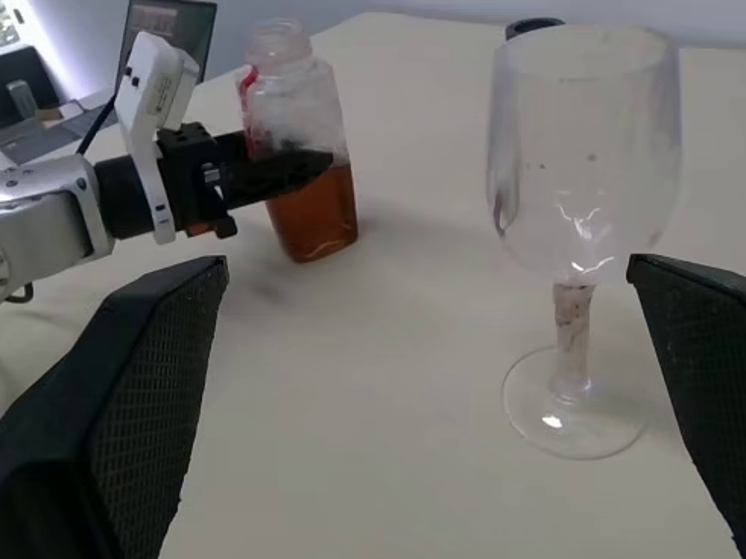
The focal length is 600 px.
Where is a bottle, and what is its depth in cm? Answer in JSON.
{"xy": [286, 85], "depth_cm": 34.6}
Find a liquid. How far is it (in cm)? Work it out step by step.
Position in the image: (316, 222)
Edge pixels: (280, 236), (355, 199)
Size in pixels = √((355 - 280)² + (236 - 199)²) = 84 px
Real size ≈ 5.7 cm
Depth = focal length · real size / size in pixels = 600 · 5.7 / 84 = 40.7 cm
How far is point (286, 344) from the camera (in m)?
0.37
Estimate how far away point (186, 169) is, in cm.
33.8
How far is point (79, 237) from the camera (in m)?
0.33
